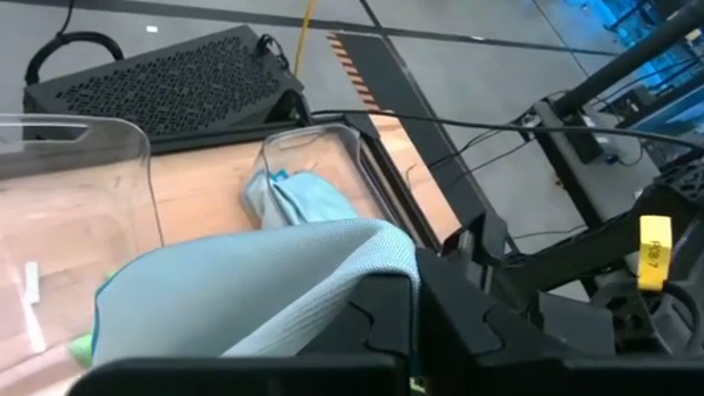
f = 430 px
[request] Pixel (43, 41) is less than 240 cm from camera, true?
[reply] Yes
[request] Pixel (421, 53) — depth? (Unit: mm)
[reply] Around 2980 mm
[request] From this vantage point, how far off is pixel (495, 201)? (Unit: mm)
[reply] Around 2540 mm
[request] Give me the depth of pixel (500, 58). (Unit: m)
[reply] Around 3.774 m
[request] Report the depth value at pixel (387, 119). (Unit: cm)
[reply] Around 88.3 cm
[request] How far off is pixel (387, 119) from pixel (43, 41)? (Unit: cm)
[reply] Around 131.6 cm
